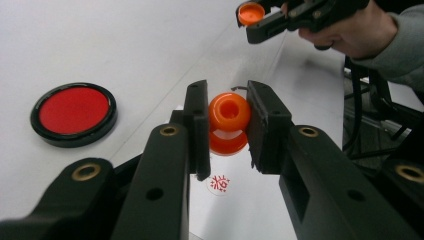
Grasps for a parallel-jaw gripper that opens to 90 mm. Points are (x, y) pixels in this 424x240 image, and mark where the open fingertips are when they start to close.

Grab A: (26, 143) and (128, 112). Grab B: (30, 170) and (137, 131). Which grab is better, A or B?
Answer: A

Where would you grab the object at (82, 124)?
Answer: [[21, 135], [125, 99]]

